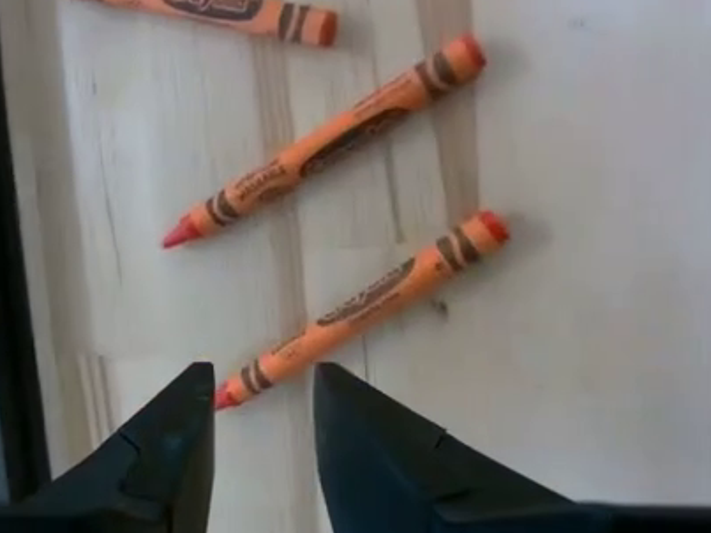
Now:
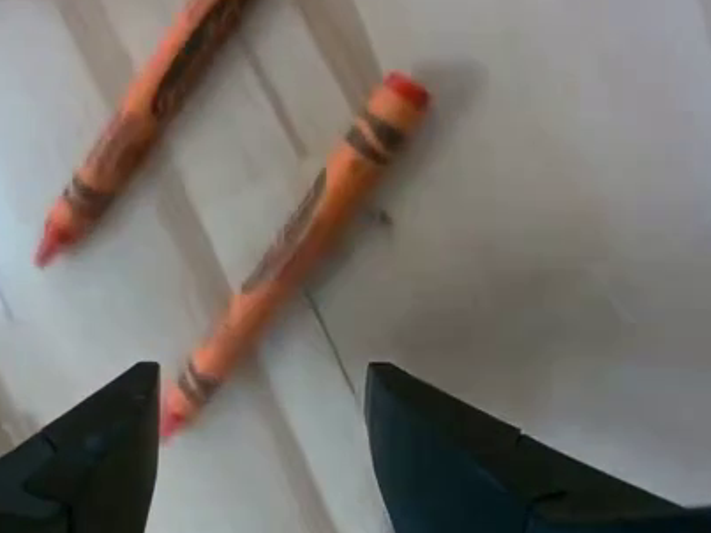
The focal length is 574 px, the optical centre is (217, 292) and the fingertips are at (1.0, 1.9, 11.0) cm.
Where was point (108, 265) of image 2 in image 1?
[217, 265]
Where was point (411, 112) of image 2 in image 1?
[491, 242]
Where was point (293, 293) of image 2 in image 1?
[355, 339]
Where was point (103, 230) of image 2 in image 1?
[224, 239]
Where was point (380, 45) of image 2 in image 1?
[485, 186]
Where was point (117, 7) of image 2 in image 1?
[297, 84]
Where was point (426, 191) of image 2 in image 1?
[480, 300]
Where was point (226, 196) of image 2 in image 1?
[329, 249]
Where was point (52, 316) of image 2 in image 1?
[155, 286]
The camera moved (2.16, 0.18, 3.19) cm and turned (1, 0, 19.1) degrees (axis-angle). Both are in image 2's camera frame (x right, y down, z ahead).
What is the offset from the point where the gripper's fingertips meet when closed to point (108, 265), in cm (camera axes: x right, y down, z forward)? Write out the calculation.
Match in image 1: (217, 265)
Lens distortion: small
Corrected for the turn = (217, 265) rotated by (-1, 0, -19.1) degrees = (210, 276)
Parallax in x = 210 - 108 = 102 px
Pixels from centre = 210 - 217 = -7 px
Depth = (focal length * move right - pixels from centre * move ahead) / parallax = (574 * 2.16 - (-7) * 3.19) / 102 = (1239.84 - (-22.33)) / 102 = 1262.17 / 102 = 12.4 cm
Right of the camera = (x - centre x) * depth / focal length = (108 - 217) * 12.4 / 574 = -2.4 cm
Down from the camera = (y - centre y) * depth / focal length = (265 - 292) * 12.4 / 574 = -0.6 cm
Offset = (right, down, depth) - fingertips = (-2.4, -0.6, 12.4) - (1.0, 1.9, 11.0) = (-3.4, -2.5, 1.4) cm
Between the fingers? no
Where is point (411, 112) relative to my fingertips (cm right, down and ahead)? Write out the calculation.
Match in image 1: (491, 242)
Lens distortion: small
Corrected for the turn = (491, 242) rotated by (-1, 0, -19.1) degrees = (461, 165)
Parallax in y = 165 - 112 = 53 px
Pixels from centre = 165 - 292 = -127 px
Depth = (focal length * move down - pixels from centre * move ahead) / parallax = (574 * 0.18 - (-127) * 3.19) / 53 = (103.32 - (-405.13)) / 53 = 508.45 / 53 = 9.6 cm
Right of the camera = (x - centre x) * depth / focal length = (411 - 217) * 9.6 / 574 = 3.2 cm
Down from the camera = (y - centre y) * depth / focal length = (112 - 292) * 9.6 / 574 = -3.0 cm
Offset = (right, down, depth) - fingertips = (3.2, -3.0, 9.6) - (1.0, 1.9, 11.0) = (2.2, -4.9, -1.4) cm
Between the fingers? no
